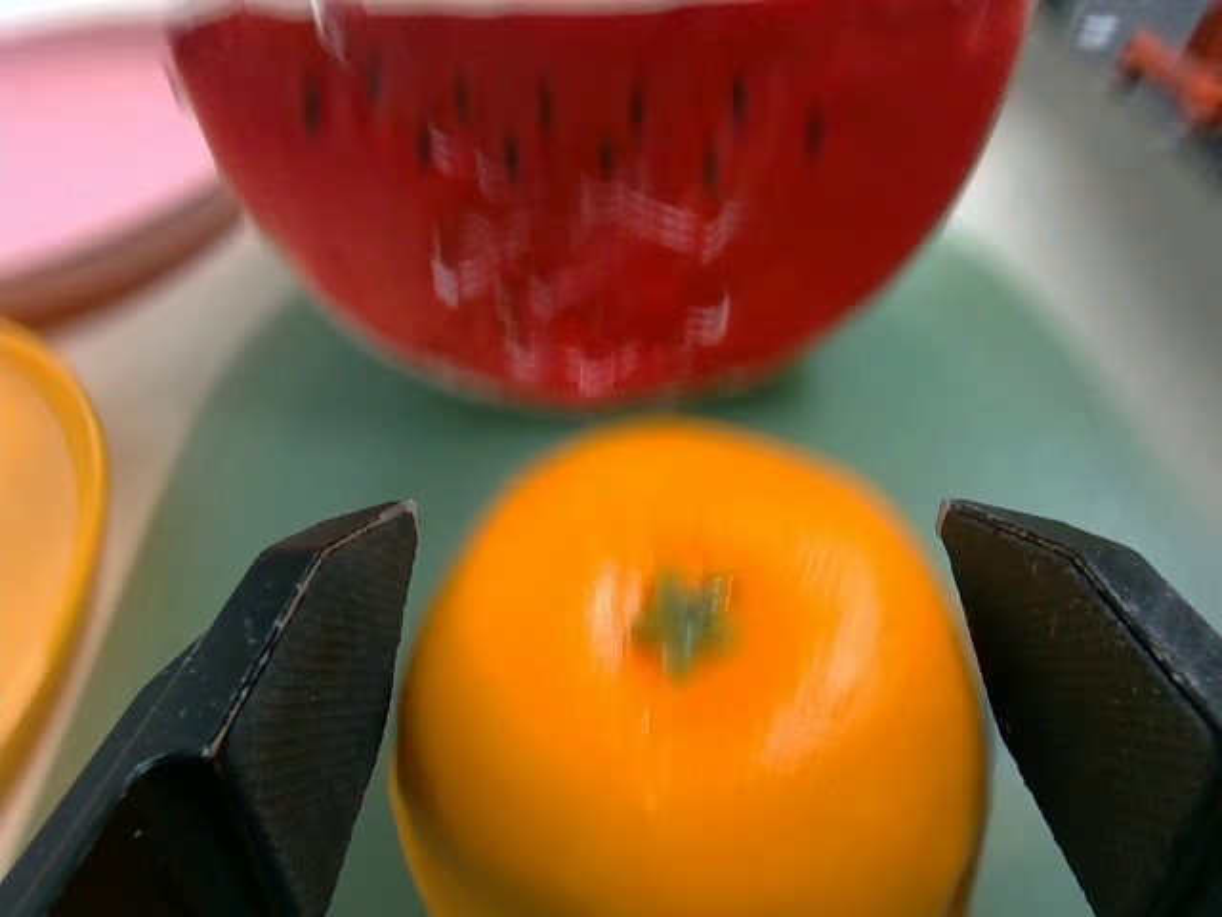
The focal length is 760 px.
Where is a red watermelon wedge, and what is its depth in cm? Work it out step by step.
Location: (566, 201)
Edge pixels: (247, 203), (948, 203)
Apparent span = 948 − 247 = 701 px
Physical span ≈ 13.6 cm
Depth = focal length × physical span / apparent span = 760 × 13.6 / 701 = 14.7 cm
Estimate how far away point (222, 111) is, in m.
0.142
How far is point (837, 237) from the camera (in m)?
0.144
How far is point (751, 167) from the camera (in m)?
0.139
